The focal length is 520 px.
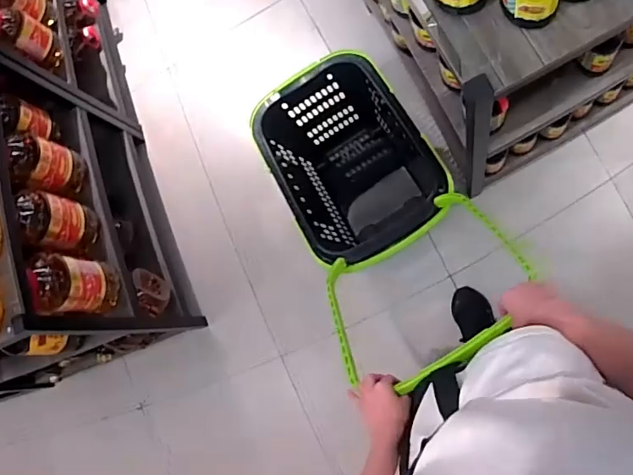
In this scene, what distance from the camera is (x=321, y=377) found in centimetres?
167.7

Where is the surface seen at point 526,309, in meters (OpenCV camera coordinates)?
(0.291, 0.110, 0.683)

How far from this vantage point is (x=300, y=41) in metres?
1.856

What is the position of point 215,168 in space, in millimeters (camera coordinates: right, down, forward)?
(-371, -249, 1874)

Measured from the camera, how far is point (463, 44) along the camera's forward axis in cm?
77.9

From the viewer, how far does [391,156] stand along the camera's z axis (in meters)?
1.620

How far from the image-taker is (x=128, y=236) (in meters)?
1.653

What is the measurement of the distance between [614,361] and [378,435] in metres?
0.340

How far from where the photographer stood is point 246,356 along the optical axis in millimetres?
1727

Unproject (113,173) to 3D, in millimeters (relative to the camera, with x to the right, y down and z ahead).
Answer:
(-754, -218, 1816)

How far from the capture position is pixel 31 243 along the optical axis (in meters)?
1.221

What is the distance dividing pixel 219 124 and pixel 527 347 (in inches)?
60.62

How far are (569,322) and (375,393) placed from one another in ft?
1.060

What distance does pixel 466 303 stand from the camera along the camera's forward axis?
59.12 inches

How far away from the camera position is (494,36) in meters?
0.777
